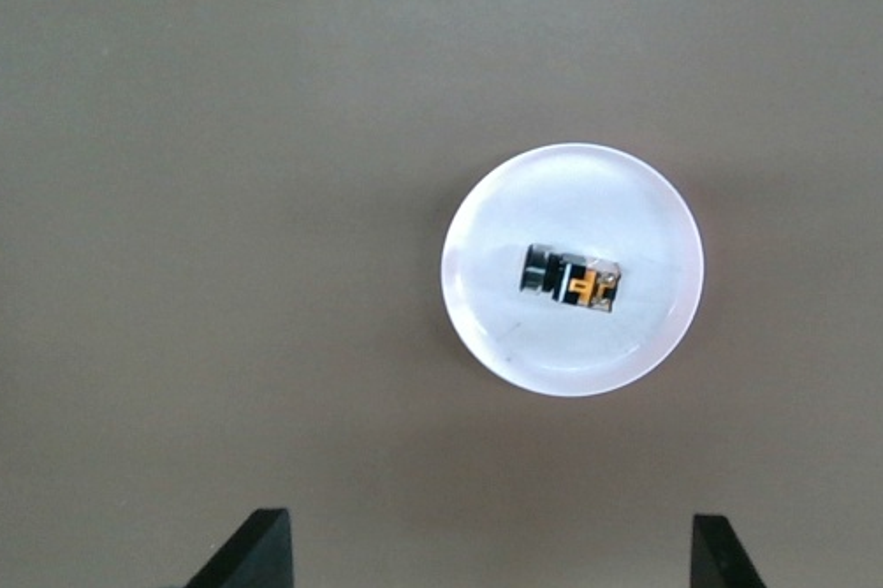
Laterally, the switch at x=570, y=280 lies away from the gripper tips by 3.3 cm right.
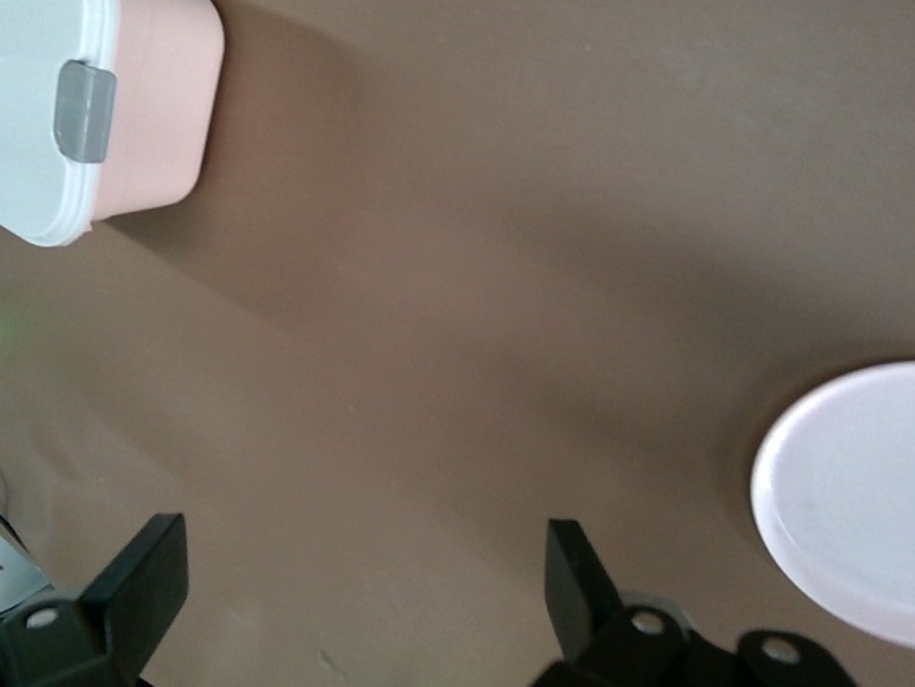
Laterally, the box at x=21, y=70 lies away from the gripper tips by 26.1 cm left.
